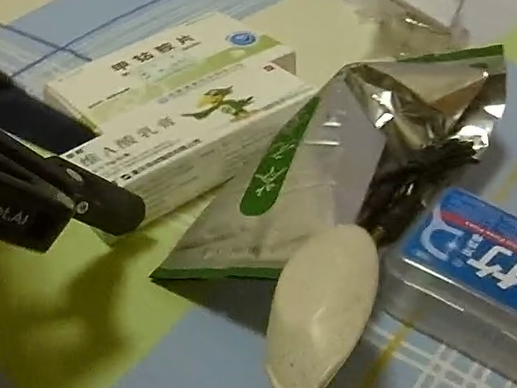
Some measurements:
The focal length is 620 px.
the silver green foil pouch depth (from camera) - 25.1 centimeters.
